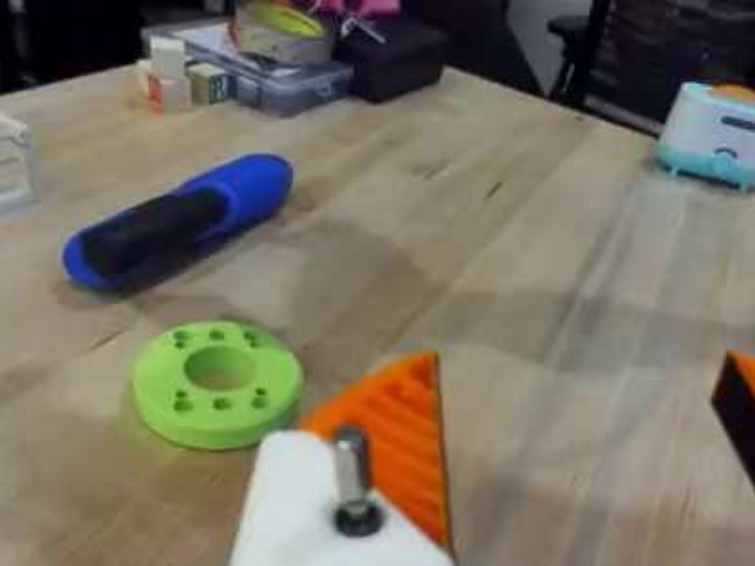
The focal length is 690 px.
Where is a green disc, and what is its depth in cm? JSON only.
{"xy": [217, 380], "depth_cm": 39.2}
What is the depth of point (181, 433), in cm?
34.7
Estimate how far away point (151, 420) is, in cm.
35.1
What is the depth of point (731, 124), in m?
0.767
